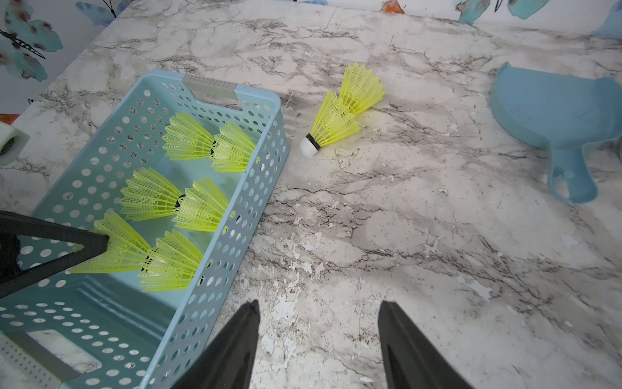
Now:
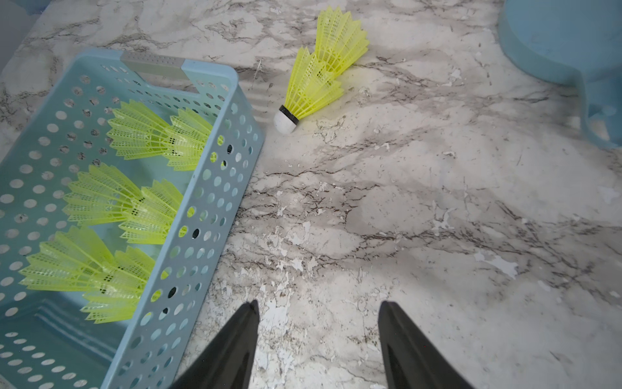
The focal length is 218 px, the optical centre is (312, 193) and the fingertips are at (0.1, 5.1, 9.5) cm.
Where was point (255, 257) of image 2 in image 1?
[271, 256]
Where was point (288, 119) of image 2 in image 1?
[312, 145]
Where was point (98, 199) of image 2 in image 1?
[148, 194]
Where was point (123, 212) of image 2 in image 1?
[167, 206]
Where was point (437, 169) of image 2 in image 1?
[432, 202]
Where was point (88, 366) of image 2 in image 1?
[127, 334]
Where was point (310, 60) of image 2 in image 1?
[337, 103]
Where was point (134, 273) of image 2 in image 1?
[175, 257]
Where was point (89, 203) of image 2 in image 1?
[139, 196]
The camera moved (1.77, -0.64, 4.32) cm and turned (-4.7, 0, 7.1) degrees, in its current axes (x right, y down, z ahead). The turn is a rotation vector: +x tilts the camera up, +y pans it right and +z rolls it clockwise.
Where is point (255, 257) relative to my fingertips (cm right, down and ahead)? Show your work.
Same point in image 1: (271, 256)
Lens distortion: small
Corrected for the turn = (271, 256) rotated by (4.7, 0, -7.1) degrees = (279, 242)
Parallax in x = 279 - 255 = 24 px
Pixels from centre = 279 - 312 = -33 px
Depth = (focal length * move right - pixels from centre * move ahead) / parallax = (218 * 1.77 - (-33) * 4.32) / 24 = (385.86 - (-142.56)) / 24 = 528.42 / 24 = 22.0 cm
Right of the camera ~ -5.7 cm
Down from the camera ~ 6.0 cm
From the fingertips = (right, down, depth) - fingertips = (-5.7, 6.0, 22.0) - (0.1, 5.1, 9.5) = (-5.8, 0.9, 12.5) cm
Between the fingers? no
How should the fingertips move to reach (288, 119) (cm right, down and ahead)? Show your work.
Same point in image 1: (312, 145)
Lens distortion: small
Corrected for the turn = (312, 145) rotated by (4.7, 0, -7.1) degrees = (305, 126)
Parallax in x = 305 - 288 = 17 px
Pixels from centre = 305 - 312 = -7 px
Depth = (focal length * move right - pixels from centre * move ahead) / parallax = (218 * 1.77 - (-7) * 4.32) / 17 = (385.86 - (-30.24)) / 17 = 416.1 / 17 = 24.5 cm
Right of the camera ~ -2.6 cm
Down from the camera ~ -7.7 cm
From the fingertips = (right, down, depth) - fingertips = (-2.6, -7.7, 24.5) - (0.1, 5.1, 9.5) = (-2.7, -12.8, 15.0) cm
Between the fingers? no
